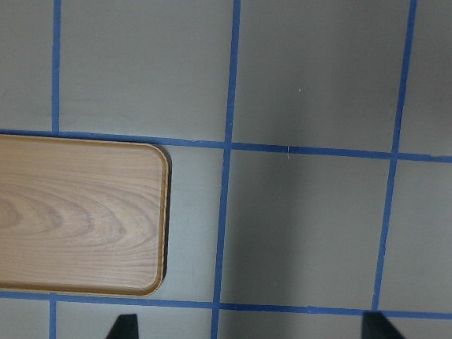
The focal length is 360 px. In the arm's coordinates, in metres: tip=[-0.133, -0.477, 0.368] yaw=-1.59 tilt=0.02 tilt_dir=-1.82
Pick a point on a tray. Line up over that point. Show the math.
Tray: at (65, 214)
Where the gripper would land: (222, 202)
Gap right in the image: about -0.226 m
Gap up in the image: about -0.014 m
Image right, in the arm's axes = (cos(yaw), sin(yaw)) = (cos(-1.59), sin(-1.59)) = (-0.019, -1.000)
Image up, in the arm's axes = (-sin(yaw), cos(yaw)) = (1.000, -0.019)
Move = gap right * image right + gap up * image up = -0.226 * (-0.019, -1.000) + (-0.014) * (1.000, -0.019) = (-0.010, 0.226) m
New position = tip + move = (-0.133, -0.477) + (-0.010, 0.226) = (-0.143, -0.251) m
Distance to move = sqrt((-0.010)^2 + 0.226^2) = 0.226 m
Already lined up (within 0.02 m)? 0.226 >= 0.02, so no
